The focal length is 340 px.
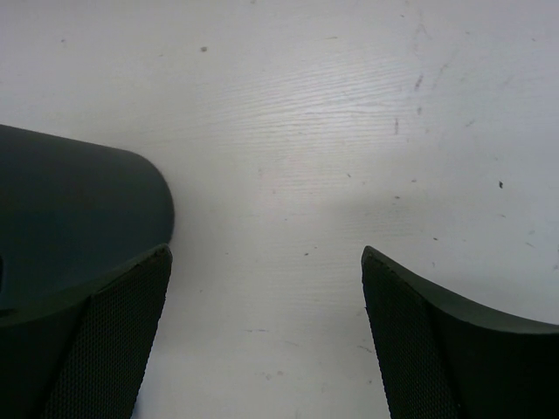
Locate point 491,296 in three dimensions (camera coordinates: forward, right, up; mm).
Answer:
(320, 200, -77)

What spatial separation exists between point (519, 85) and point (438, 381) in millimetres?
322

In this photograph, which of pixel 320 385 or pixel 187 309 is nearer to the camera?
pixel 320 385

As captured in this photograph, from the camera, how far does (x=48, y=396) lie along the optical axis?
0.074 metres

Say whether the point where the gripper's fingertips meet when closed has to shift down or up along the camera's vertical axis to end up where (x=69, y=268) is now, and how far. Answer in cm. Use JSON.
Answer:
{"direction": "down", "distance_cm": 2.7}

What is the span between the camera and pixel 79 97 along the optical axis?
1.444ft

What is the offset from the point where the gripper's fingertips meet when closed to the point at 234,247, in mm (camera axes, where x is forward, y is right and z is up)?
(245, -46, -21)

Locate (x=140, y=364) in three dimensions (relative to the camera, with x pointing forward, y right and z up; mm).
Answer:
(119, -49, -52)

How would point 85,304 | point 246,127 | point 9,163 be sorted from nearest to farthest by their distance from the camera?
point 85,304 → point 9,163 → point 246,127

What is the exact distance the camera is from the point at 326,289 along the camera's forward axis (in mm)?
367

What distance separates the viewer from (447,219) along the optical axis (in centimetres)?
32.5

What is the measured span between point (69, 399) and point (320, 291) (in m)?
0.306

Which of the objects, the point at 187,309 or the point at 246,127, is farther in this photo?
the point at 187,309

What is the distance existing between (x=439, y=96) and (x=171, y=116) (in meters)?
0.291

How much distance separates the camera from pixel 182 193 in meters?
0.408

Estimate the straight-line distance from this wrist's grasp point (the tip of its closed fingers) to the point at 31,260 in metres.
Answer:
0.195

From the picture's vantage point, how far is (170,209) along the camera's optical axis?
40.7 cm

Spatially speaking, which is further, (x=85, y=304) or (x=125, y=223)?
(x=125, y=223)

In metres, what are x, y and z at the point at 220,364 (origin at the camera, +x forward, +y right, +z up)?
(0.413, -0.072, -0.182)

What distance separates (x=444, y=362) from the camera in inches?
2.88

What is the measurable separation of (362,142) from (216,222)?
18.5 cm

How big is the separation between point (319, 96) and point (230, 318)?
269 mm

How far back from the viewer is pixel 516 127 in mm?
302

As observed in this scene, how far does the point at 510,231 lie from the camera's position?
31.1 cm

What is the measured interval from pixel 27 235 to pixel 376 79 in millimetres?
323

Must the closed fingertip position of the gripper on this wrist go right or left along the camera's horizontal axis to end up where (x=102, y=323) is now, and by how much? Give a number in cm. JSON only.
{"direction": "left", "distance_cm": 4.3}

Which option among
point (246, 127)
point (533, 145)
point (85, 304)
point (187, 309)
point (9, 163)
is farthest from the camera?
point (187, 309)
